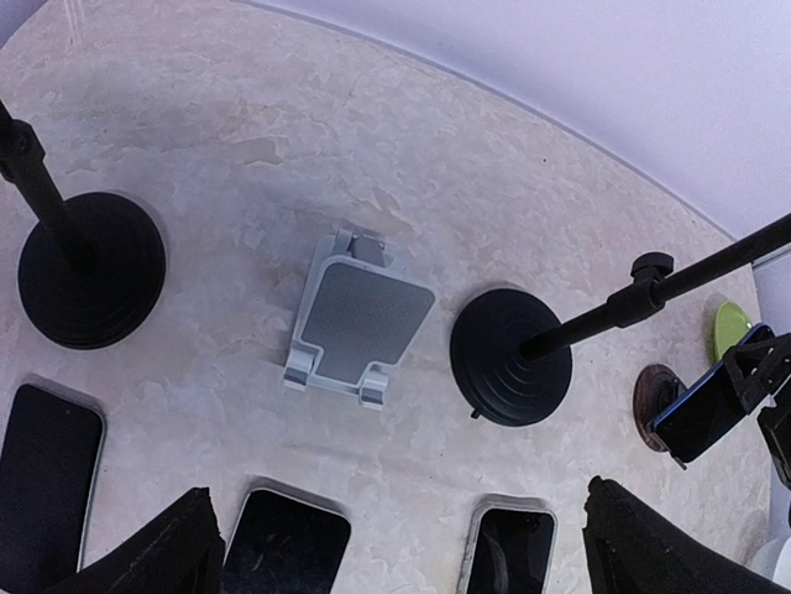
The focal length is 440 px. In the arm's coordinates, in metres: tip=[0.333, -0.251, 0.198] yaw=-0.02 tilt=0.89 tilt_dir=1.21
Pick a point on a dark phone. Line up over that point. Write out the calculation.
Dark phone: at (696, 421)
Going straight down, the gripper lands at: (290, 476)
Offset right in the picture ≈ 0.330 m
Offset up in the picture ≈ 0.019 m
Picture right, in the arm's axes = (cos(yaw), sin(yaw)) = (cos(-0.02), sin(-0.02)) = (1.000, -0.020)
Picture up, in the arm's axes = (-sin(yaw), cos(yaw)) = (0.020, 1.000)
Move = offset right × picture right + offset up × picture up = 0.330 × (1.000, -0.020) + 0.019 × (0.020, 1.000) = (0.330, 0.012) m
Goal = tip + move = (0.333, -0.251) + (0.330, 0.012) = (0.663, -0.239) m
Distance to move = √(0.330² + 0.012²) = 0.330 m
Lined up before the move (within 0.02 m)? 0.330 ≥ 0.02, so no
